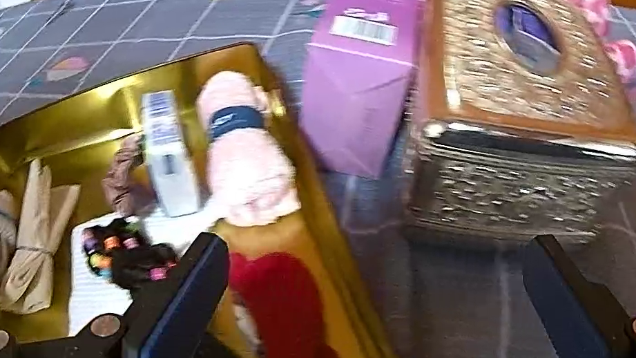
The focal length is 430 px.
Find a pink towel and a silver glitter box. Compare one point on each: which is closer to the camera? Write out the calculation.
Pink towel: at (249, 175), depth: about 23.7 cm
Silver glitter box: at (525, 132), depth: about 17.6 cm
Comparison: 17.6 < 23.7
Answer: silver glitter box
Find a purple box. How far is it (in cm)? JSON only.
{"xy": [361, 60], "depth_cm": 22.5}
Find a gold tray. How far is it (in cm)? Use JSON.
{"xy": [73, 135], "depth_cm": 29.4}
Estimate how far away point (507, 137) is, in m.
0.177
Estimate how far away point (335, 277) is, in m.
0.218
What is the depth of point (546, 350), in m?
0.191
